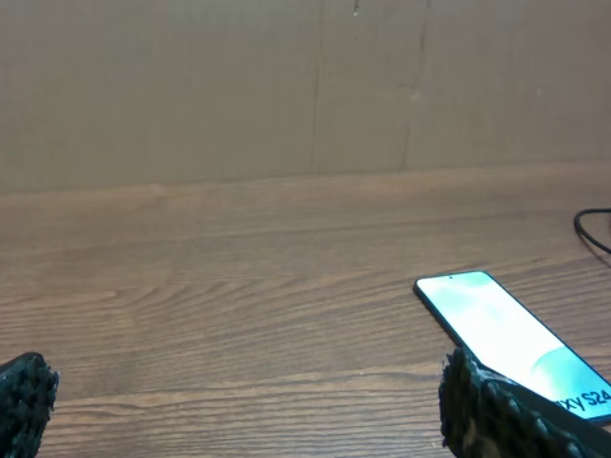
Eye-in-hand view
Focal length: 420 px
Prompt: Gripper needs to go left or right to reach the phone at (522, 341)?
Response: Right

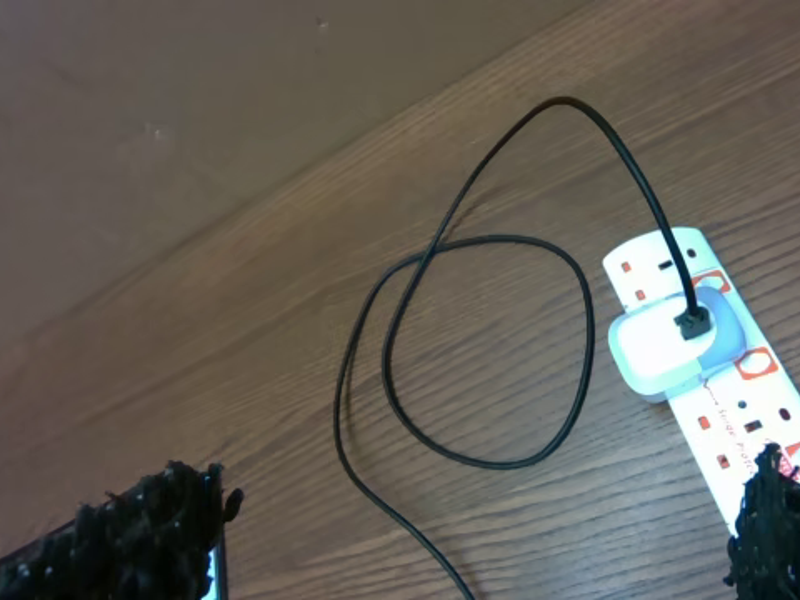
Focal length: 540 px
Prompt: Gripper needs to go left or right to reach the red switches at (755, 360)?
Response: Right

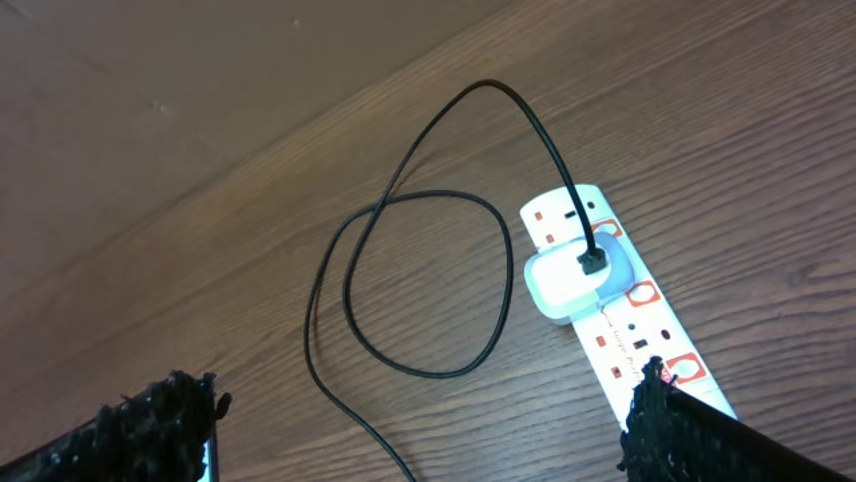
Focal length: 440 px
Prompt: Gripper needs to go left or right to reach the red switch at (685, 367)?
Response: Right

